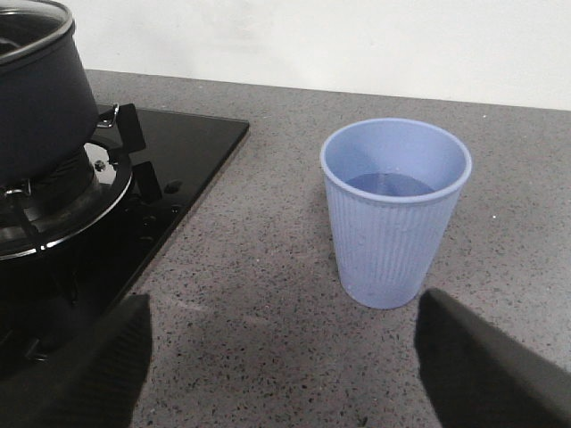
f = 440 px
| gripper opening for the light blue ribbed cup located at <387, 234> | 7.3 cm |
| distance camera to the steel-rimmed lid located at <32, 24> | 35.8 cm |
| the light blue ribbed cup located at <387, 234> actual length | 11.6 cm |
| distance from camera to the light blue ribbed cup located at <387, 234> | 23.4 cm |
